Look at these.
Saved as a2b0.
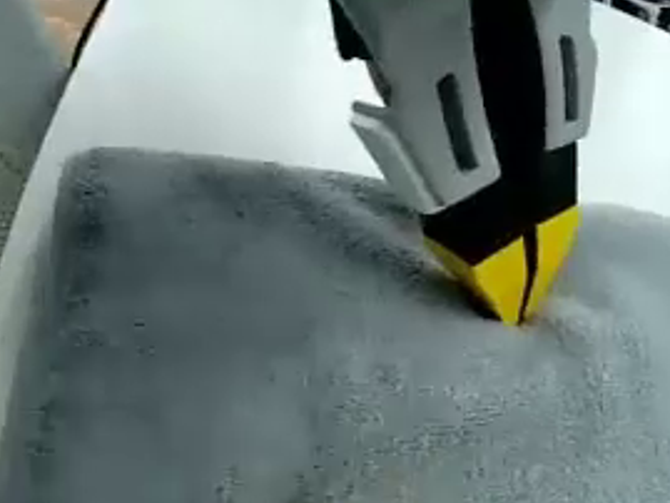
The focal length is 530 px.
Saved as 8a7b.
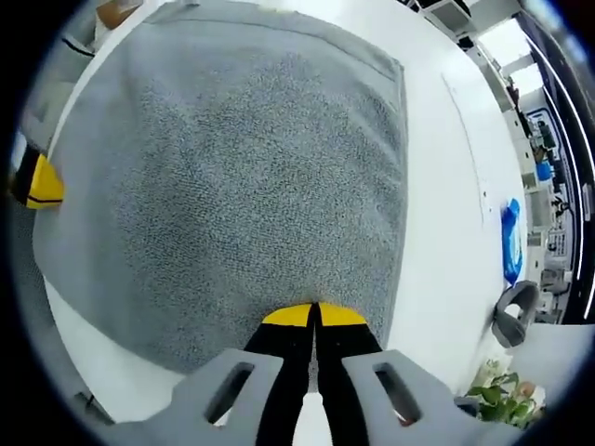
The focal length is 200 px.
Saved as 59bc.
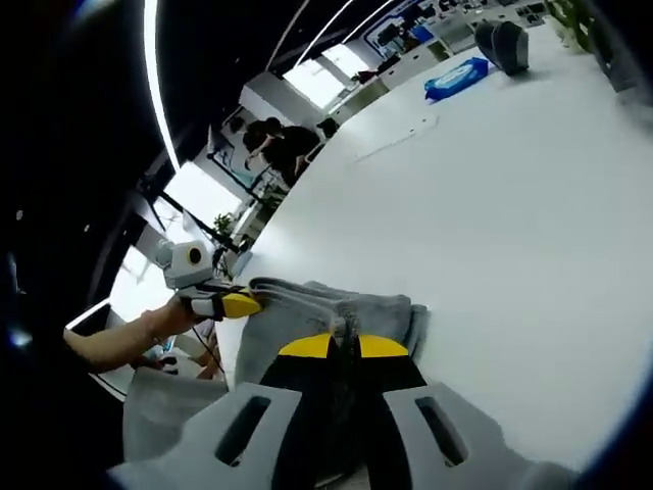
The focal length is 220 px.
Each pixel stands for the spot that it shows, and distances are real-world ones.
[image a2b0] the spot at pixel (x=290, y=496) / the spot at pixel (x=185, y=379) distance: 4.2 cm
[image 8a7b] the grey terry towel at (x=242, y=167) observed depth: 11.4 cm
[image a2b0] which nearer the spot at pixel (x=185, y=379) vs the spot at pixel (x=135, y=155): the spot at pixel (x=185, y=379)
